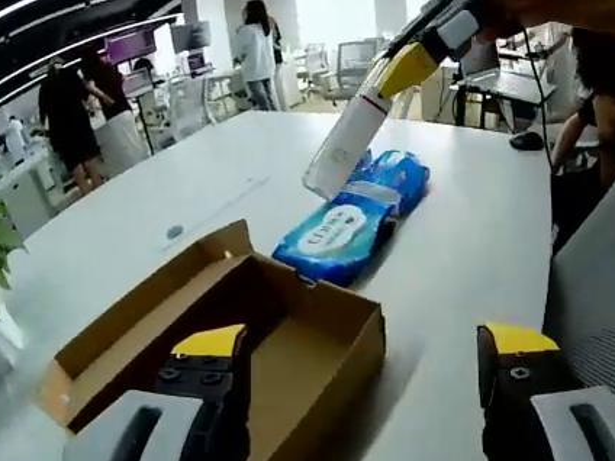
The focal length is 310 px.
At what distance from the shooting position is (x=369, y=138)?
21.8 centimetres

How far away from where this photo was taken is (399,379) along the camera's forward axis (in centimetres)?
26.9

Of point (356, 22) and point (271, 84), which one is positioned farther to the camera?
point (356, 22)

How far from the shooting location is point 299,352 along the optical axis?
0.317 m

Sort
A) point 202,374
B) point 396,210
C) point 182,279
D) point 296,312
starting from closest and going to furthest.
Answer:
point 202,374 → point 296,312 → point 182,279 → point 396,210

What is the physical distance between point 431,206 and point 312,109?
12.748 ft

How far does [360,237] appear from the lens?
39.3cm

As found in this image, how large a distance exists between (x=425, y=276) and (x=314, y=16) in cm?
590.8

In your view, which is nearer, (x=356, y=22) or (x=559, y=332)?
(x=559, y=332)

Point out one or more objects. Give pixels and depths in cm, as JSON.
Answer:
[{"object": "white tubular bottle", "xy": [348, 132], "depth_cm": 21.7}, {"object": "white table", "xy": [457, 270], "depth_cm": 36.2}]

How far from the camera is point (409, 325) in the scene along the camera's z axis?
1.041 feet

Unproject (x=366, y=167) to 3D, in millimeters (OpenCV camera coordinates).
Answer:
(105, -113, 535)

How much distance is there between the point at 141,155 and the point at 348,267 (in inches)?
112.03

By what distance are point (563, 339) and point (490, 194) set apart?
1.025ft

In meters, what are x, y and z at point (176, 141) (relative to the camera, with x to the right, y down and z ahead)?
(-1.141, -0.707, 2.360)

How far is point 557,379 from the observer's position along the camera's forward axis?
5.8 cm

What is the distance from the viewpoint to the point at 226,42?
5.736 metres

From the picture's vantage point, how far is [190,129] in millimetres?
2505
